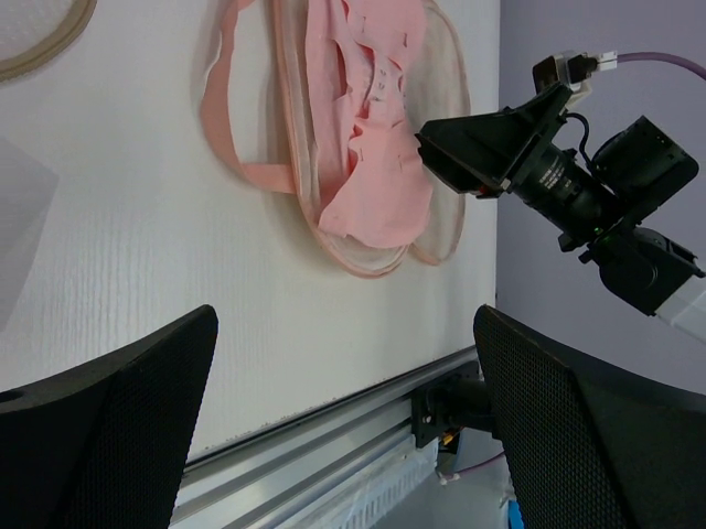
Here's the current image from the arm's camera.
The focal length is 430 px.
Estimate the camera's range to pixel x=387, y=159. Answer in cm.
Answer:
Somewhere near 37.4 cm.
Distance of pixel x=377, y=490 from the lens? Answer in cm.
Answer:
About 43.7 cm from the camera.
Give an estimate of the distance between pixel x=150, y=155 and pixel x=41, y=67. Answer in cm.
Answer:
My estimate is 6.0 cm.
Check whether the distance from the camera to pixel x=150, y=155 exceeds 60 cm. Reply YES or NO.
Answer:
NO
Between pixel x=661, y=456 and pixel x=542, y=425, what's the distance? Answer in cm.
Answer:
The distance is about 3.9 cm.
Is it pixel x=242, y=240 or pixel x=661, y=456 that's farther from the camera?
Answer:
The farther one is pixel x=242, y=240.
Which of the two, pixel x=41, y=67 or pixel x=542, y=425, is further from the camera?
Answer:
Pixel x=41, y=67 sits farther back.
